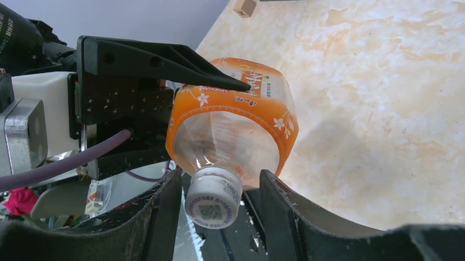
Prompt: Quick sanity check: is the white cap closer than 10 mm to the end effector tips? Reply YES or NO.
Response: NO

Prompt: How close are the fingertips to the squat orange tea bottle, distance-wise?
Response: Distance from the claw tips to the squat orange tea bottle is estimated at 33 mm.

